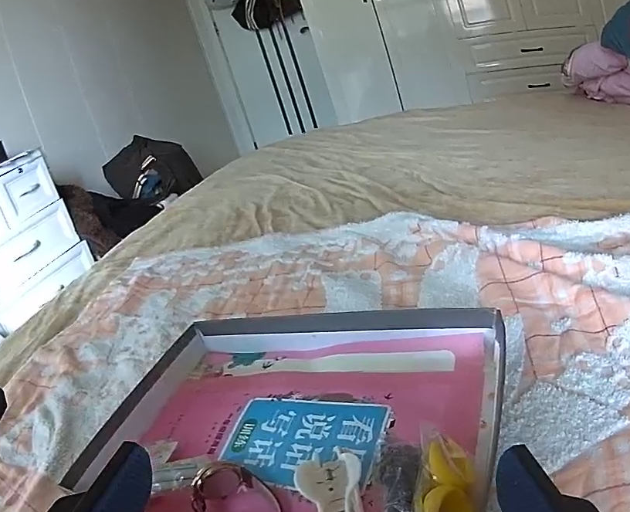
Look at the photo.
When the spot at pixel 253,203 and the spot at pixel 408,121 are compared by distance to the camera, the closer is the spot at pixel 253,203.
By my estimate, the spot at pixel 425,365 is 0.4m from the camera.
The depth of the spot at pixel 357,75 is 2.6m.
Of the spot at pixel 99,231 and the spot at pixel 592,100, the shallower in depth is the spot at pixel 592,100.
The estimated distance from the spot at pixel 413,35 to the spot at pixel 425,365 is 2.5m.
The spot at pixel 413,35 is at a depth of 2.4m.
